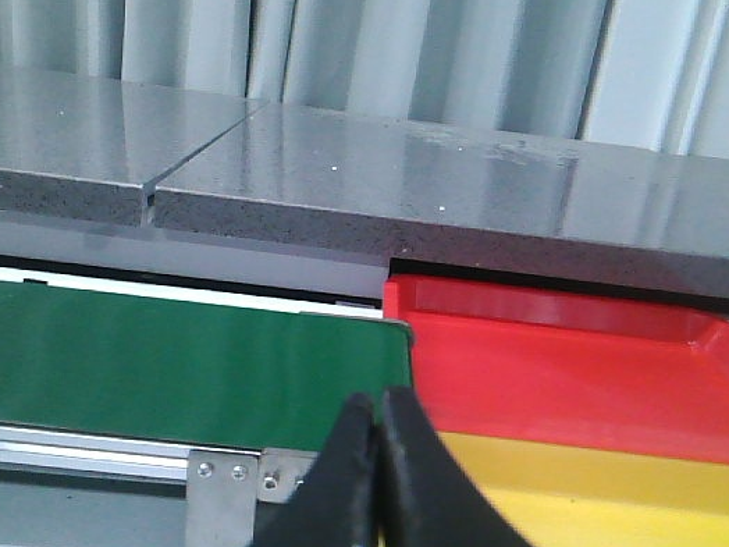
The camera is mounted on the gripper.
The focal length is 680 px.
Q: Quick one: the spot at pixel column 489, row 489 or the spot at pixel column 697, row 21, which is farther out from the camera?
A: The spot at pixel column 697, row 21 is the more distant one.
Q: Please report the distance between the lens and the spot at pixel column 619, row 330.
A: About 64.8 centimetres.
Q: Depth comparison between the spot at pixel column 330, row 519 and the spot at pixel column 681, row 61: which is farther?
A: Probably the spot at pixel column 681, row 61.
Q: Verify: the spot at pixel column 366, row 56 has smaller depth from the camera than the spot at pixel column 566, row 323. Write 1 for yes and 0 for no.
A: 0
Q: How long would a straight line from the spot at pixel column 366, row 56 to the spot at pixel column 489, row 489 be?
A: That's roughly 95.6 centimetres.
